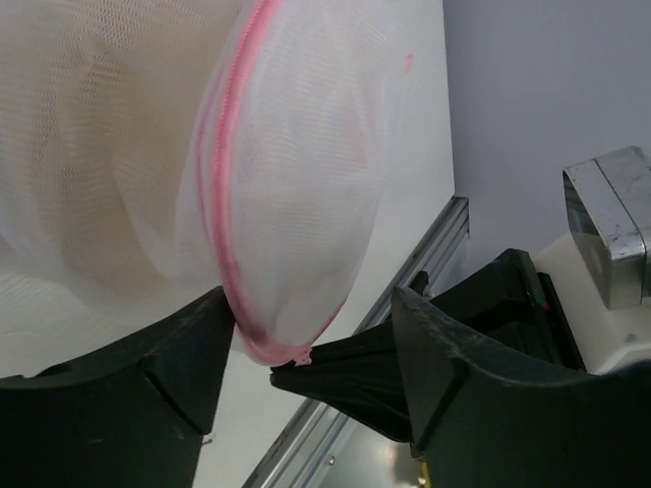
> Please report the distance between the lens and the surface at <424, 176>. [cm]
about 54.6 cm
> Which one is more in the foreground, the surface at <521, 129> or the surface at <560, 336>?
the surface at <560, 336>
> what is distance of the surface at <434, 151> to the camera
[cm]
about 56.5 cm
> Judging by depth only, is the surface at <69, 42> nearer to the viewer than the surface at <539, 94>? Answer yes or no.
yes
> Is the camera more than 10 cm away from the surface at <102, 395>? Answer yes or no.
no
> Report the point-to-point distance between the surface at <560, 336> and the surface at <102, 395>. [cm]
about 15.5 cm
